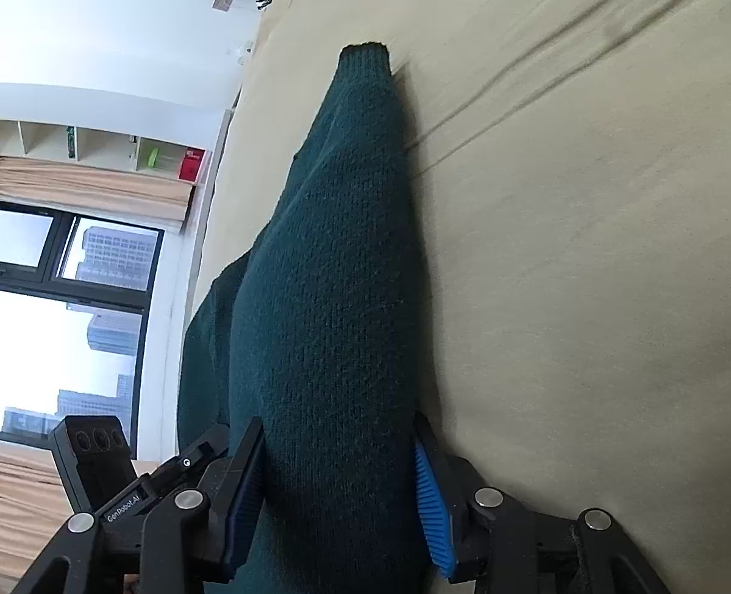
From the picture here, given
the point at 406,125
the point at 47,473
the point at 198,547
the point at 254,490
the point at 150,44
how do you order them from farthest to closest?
the point at 150,44 → the point at 47,473 → the point at 406,125 → the point at 254,490 → the point at 198,547

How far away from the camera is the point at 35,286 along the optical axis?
1.88m

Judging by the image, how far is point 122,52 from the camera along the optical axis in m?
1.40

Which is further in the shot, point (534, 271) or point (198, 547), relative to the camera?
point (534, 271)

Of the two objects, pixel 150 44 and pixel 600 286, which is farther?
pixel 150 44

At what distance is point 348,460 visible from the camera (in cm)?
9.8

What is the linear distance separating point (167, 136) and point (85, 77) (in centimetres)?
62.9

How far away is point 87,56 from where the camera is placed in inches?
51.69

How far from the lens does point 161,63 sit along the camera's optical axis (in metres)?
1.50

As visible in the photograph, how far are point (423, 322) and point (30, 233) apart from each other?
3.00 meters

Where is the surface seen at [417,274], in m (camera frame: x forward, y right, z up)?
(0.127, 0.017, 0.008)

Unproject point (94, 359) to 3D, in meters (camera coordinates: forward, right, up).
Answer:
(2.051, -1.789, -0.374)

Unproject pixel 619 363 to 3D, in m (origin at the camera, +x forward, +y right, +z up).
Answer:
(0.069, 0.056, -0.013)

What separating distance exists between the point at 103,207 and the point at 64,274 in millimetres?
551

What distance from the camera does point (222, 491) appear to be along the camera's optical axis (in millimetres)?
76

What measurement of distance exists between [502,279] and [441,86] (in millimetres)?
90

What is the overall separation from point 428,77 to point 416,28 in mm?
46

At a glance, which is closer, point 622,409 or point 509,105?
point 622,409

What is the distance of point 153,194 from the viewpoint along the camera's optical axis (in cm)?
211.6

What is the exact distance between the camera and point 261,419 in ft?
0.37

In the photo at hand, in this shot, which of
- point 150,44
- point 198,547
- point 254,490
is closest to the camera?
point 198,547

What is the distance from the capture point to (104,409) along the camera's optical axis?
2.03 metres

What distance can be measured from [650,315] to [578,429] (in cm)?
3.0
